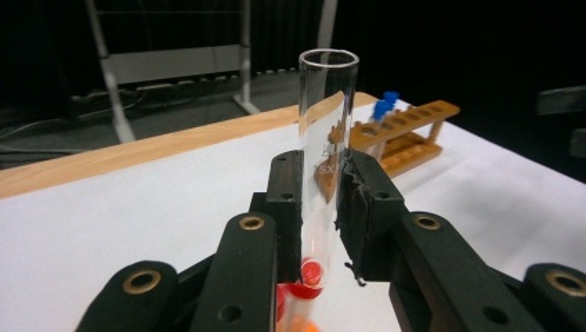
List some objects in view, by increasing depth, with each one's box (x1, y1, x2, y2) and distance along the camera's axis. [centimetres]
red cap: [287, 260, 322, 299]; 11.8 cm
wooden test tube rack: [350, 100, 459, 177]; 47.7 cm
metal frame stand: [86, 0, 260, 142]; 150.2 cm

